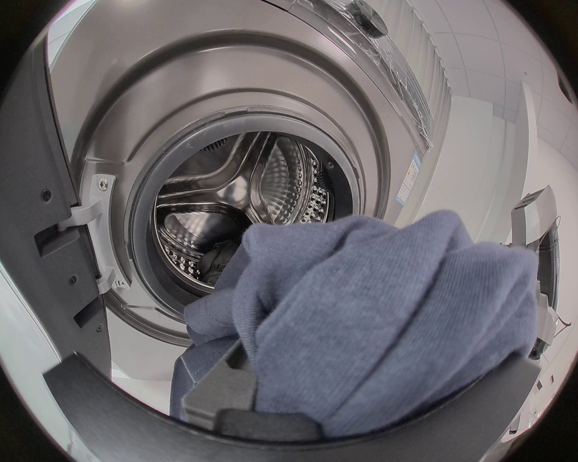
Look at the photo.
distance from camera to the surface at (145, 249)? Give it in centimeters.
12.2 cm.

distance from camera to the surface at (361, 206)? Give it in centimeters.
24.3 cm.

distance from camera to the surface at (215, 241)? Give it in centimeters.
46.0 cm.

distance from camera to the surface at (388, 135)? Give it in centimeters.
18.6 cm.

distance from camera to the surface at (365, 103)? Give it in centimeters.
14.7 cm.

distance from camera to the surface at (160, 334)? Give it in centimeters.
17.2 cm.

